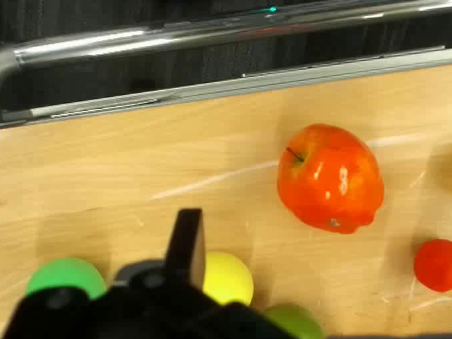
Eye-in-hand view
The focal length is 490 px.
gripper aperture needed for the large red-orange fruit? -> ~8.4 centimeters
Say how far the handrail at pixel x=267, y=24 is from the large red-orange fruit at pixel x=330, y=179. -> ~15.6 centimeters
